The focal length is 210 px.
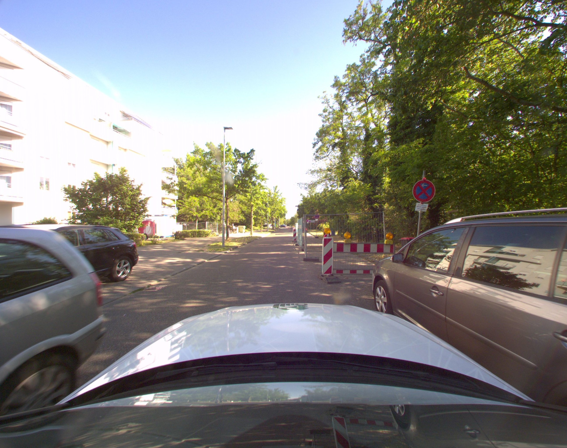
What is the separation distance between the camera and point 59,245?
1.89m

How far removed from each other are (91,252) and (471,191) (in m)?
8.15

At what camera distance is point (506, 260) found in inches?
63.0

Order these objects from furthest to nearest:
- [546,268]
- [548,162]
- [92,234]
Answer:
[548,162] → [92,234] → [546,268]

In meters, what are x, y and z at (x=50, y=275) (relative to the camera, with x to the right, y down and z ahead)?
(-1.91, 0.42, 1.71)

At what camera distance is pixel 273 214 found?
66.8 meters

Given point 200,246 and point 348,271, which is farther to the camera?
point 200,246

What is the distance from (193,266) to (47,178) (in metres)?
21.4

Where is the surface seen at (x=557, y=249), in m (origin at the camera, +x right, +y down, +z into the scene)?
(1.74, 0.17, 1.36)

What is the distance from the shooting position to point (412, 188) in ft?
18.7

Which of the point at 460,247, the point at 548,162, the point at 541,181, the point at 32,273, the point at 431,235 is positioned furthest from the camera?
the point at 548,162

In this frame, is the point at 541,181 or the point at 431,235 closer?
the point at 431,235

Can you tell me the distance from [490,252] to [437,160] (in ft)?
18.5

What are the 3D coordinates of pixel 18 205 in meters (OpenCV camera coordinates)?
(-21.91, -1.40, 17.25)

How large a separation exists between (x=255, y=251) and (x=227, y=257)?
2197 millimetres

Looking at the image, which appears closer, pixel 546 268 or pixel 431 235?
pixel 546 268

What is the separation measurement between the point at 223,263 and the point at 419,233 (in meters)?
7.93

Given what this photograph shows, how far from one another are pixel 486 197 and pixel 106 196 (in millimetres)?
18536

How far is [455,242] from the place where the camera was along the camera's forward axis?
2.08 metres

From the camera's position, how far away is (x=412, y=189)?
5.69m

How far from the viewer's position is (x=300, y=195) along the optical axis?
87.6ft

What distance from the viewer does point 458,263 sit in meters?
2.03

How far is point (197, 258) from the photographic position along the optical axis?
10.2 metres
